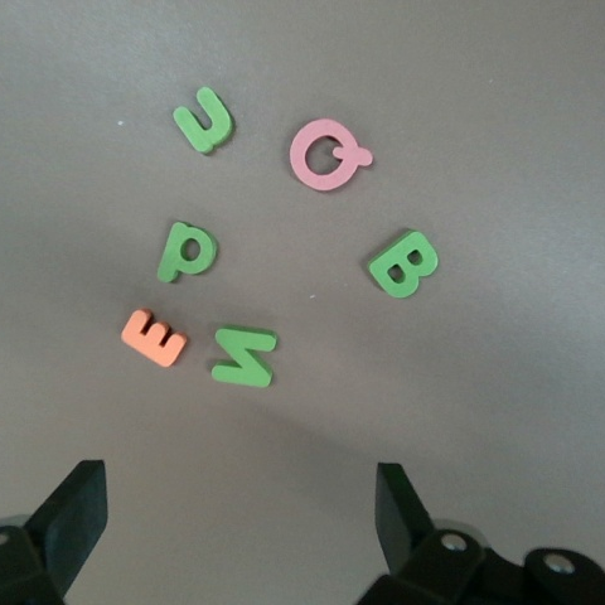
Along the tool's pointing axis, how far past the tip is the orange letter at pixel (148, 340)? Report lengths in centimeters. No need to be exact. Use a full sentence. The remaining forward travel before the fingers are even with the orange letter at pixel (148, 340) is 10 centimeters.
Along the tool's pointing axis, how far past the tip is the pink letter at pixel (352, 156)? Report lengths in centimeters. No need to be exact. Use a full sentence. The remaining forward travel before the fingers are even with the pink letter at pixel (352, 156) is 8 centimeters.
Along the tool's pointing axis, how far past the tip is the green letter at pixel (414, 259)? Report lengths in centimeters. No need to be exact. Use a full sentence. The remaining forward travel before the fingers are even with the green letter at pixel (414, 259) is 9 centimeters.
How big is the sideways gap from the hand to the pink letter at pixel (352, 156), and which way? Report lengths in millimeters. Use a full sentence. The lateral shift required before the jaws line up with the pink letter at pixel (352, 156) is 49 millimeters right.
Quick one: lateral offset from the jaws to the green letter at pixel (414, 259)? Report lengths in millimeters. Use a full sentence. For the fingers to line up with the green letter at pixel (414, 259), the hand should shift 82 millimeters right.
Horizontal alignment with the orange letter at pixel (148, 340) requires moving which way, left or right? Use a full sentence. Relative to the end effector, the orange letter at pixel (148, 340) falls on the left.
